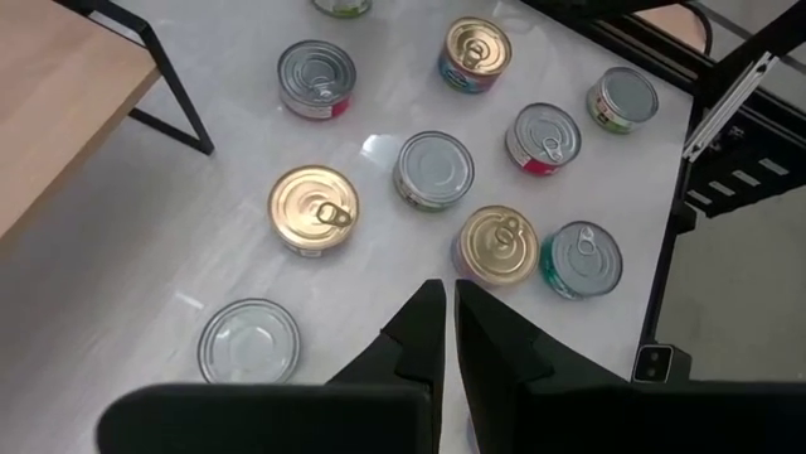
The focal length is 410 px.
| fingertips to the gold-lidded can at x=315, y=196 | 12.2 in |
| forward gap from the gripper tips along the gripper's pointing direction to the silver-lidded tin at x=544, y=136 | 16.0 in |
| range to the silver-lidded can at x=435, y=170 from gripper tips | 13.6 in |
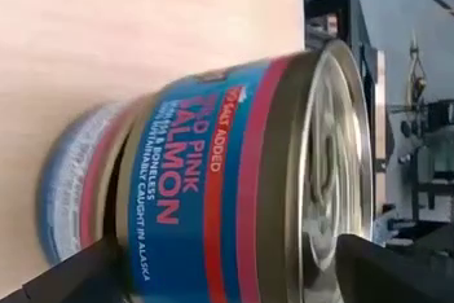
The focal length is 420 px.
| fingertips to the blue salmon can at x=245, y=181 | 1.2 in |
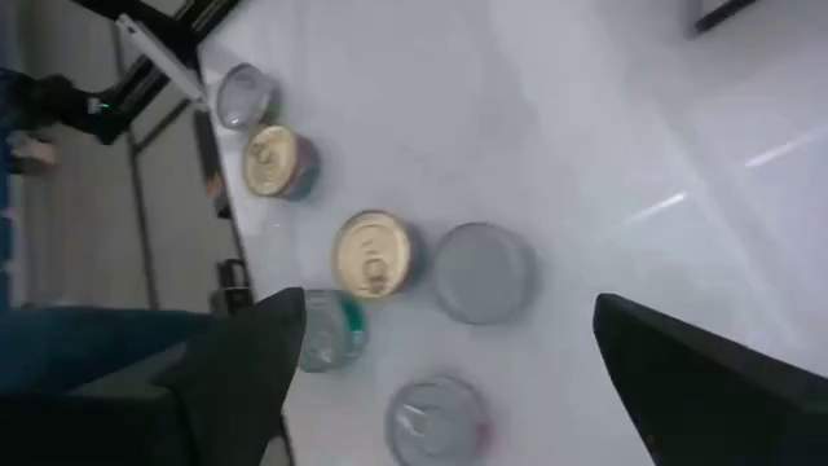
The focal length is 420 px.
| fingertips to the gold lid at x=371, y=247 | 11.6 in |
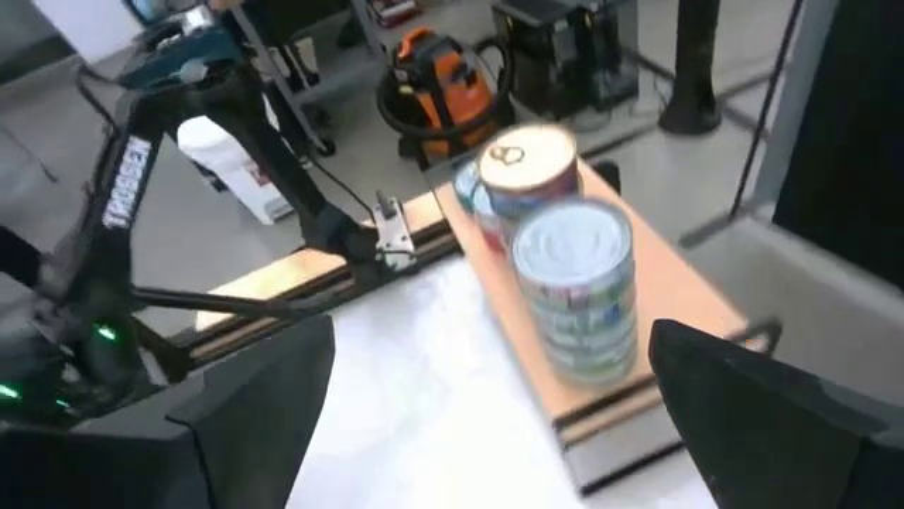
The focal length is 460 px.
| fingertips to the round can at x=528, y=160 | 12.1 in |
